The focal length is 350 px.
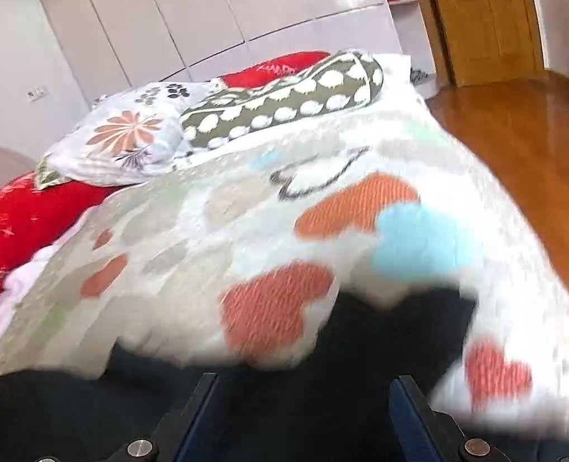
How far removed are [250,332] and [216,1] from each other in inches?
85.47

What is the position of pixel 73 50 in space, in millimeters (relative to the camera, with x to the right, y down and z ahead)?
(-1553, -1419, 1951)

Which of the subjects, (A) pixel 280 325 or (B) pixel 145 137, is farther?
(B) pixel 145 137

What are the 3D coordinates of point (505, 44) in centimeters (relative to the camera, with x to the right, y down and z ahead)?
(166.8, -157.4, 201.7)

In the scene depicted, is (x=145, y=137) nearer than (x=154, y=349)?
No

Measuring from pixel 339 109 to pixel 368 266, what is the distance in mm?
443

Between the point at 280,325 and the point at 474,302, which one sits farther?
the point at 280,325

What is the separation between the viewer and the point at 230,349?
234mm

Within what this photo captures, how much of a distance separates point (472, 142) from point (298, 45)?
3.717ft

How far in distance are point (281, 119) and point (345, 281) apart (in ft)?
1.558

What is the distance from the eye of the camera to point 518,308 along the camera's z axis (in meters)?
0.187

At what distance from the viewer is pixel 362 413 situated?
148 mm

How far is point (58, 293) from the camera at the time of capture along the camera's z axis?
0.468m

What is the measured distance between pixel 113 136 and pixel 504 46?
2.766 metres

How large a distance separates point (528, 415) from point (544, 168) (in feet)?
4.741

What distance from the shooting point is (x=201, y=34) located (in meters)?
1.884

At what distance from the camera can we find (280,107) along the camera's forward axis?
0.634m

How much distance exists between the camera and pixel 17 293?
2.001 feet

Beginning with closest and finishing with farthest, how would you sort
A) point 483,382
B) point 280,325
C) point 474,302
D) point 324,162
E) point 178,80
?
point 483,382 < point 474,302 < point 280,325 < point 324,162 < point 178,80

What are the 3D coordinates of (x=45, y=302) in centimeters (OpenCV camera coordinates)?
(-40.3, 9.9, 46.8)

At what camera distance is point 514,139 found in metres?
1.401

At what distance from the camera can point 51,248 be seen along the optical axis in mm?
661

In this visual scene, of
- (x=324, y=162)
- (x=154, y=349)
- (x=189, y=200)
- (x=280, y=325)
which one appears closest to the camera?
(x=280, y=325)
